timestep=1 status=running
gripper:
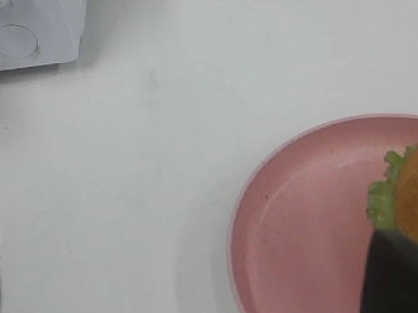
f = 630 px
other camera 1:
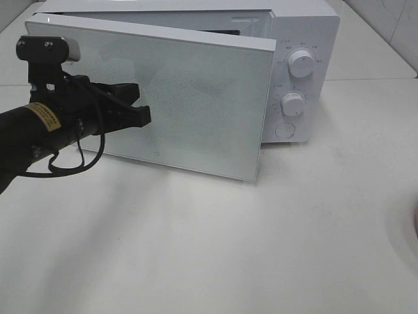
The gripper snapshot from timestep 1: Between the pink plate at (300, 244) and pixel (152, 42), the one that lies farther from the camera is pixel (152, 42).
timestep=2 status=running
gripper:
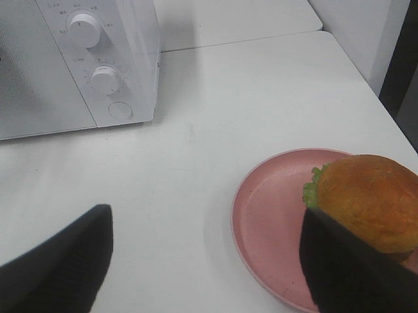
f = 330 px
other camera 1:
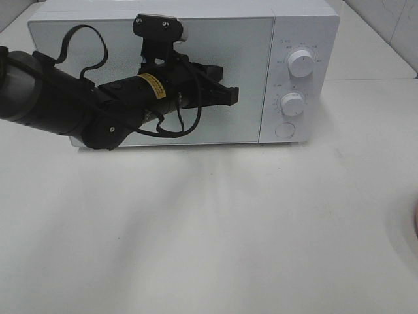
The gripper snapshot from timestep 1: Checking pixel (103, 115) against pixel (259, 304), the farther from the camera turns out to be pixel (103, 115).
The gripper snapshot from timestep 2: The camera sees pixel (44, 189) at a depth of 472 mm.
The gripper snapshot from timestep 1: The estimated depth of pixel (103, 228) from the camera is 426 mm.
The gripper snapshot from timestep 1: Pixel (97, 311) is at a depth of 390 mm.
